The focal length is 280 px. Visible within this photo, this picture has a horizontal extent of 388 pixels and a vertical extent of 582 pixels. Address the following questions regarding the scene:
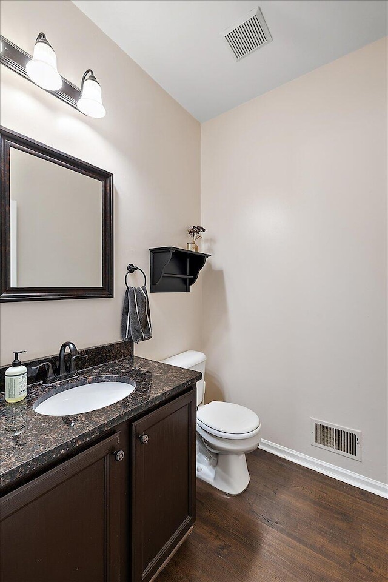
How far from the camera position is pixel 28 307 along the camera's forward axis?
49.1 inches

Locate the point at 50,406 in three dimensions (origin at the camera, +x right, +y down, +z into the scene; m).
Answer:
(-0.59, 0.48, 1.15)

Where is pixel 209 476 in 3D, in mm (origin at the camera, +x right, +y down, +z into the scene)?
(100, 1197, 1796)

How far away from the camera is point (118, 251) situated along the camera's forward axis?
5.53 feet

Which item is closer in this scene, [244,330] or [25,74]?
[25,74]

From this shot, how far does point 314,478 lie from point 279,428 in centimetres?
36

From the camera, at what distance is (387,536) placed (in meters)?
1.39

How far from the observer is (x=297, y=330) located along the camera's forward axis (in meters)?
2.00

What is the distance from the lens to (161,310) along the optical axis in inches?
80.0

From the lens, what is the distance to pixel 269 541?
137cm

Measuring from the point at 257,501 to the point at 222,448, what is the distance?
369 mm

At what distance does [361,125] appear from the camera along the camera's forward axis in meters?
1.74

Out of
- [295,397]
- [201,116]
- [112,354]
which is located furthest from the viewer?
[201,116]

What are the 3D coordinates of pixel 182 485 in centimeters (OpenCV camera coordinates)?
(-5, 90, 129)

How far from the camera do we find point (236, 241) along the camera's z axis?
89.6 inches

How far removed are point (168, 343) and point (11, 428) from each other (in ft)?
4.20

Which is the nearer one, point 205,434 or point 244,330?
point 205,434

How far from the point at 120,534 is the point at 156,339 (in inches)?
44.3

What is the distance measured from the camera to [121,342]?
1.66m

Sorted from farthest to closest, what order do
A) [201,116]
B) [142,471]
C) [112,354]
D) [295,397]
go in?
[201,116]
[295,397]
[112,354]
[142,471]

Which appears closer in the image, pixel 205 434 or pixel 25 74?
pixel 25 74

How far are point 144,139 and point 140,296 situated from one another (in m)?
1.05

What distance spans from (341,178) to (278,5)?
3.25ft
